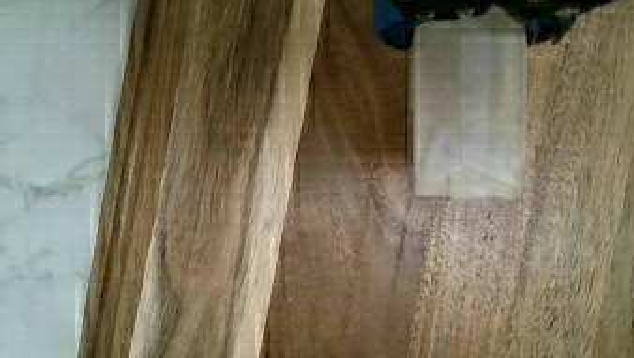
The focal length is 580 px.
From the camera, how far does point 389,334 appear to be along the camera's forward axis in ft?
0.94

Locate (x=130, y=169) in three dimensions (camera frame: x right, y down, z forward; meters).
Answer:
(-0.094, -0.005, 0.297)

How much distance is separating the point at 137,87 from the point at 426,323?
0.611ft

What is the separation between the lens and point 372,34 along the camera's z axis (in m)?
0.28

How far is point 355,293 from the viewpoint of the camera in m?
0.29

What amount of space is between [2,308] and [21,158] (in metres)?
0.08

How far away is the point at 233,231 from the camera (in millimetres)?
292

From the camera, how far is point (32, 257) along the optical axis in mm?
317

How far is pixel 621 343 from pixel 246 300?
0.611 ft

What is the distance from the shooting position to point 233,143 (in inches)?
11.46

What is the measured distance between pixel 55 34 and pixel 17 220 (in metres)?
0.10

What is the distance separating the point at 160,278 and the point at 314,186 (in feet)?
0.30

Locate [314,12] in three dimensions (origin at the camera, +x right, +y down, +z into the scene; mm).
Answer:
(-1, -82, 284)

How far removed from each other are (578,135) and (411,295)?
113 millimetres

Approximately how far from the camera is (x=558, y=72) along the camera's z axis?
277mm

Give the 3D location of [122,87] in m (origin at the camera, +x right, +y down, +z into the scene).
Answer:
(-0.097, -0.046, 0.297)

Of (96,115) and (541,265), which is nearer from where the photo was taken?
(541,265)

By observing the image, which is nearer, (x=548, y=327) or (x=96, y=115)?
(x=548, y=327)

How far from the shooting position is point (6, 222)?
31.8 centimetres

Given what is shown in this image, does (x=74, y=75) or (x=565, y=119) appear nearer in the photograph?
(x=565, y=119)

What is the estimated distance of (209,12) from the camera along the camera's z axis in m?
0.29
